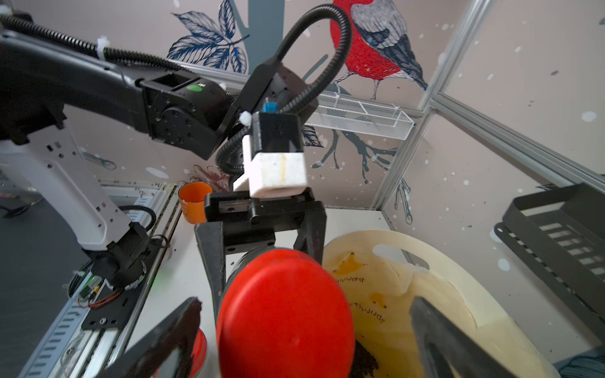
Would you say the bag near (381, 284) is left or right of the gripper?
I'm going with right.
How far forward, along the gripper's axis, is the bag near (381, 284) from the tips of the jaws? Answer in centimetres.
Estimated 20.5 cm.
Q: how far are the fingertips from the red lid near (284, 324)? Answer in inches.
I'd put it at 0.4 in.
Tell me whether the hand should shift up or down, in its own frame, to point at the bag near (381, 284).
You'd move down.
